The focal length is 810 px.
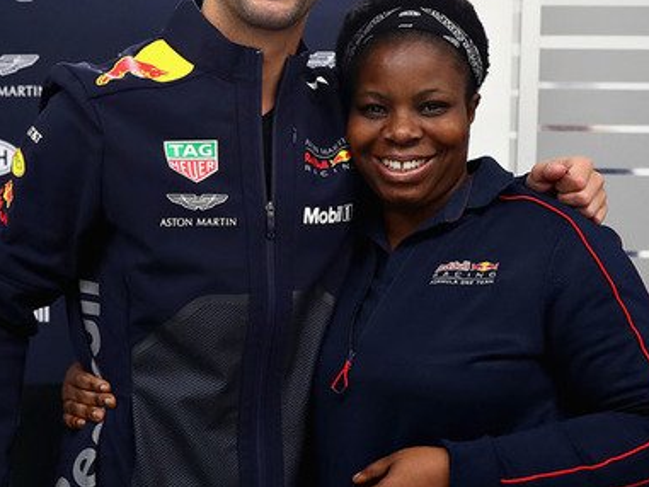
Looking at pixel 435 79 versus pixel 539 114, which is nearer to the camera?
pixel 435 79

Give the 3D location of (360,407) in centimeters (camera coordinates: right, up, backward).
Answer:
(5, -23, -114)

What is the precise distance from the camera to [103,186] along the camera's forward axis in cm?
120

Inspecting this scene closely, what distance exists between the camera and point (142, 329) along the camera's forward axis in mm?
1197

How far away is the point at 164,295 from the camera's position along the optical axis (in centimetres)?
118

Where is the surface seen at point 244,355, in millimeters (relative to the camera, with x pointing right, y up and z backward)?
(-118, -162, -1185)

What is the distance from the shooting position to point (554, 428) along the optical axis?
1.10m

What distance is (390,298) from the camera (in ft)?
3.85

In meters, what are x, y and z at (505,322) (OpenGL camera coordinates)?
(0.24, -0.11, -1.12)

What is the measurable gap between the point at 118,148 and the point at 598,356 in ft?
2.42

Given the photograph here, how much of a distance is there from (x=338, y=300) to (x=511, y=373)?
29 centimetres

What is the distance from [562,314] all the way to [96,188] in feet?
2.26

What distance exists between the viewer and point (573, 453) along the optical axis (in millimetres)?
1076

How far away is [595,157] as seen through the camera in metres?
2.09

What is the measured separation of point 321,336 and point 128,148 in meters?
0.41

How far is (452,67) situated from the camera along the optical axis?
3.91 feet

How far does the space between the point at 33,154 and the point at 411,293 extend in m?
0.60

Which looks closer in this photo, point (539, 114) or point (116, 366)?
point (116, 366)

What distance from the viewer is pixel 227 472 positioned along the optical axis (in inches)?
46.8

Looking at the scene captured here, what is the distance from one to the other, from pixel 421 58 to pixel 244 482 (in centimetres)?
67
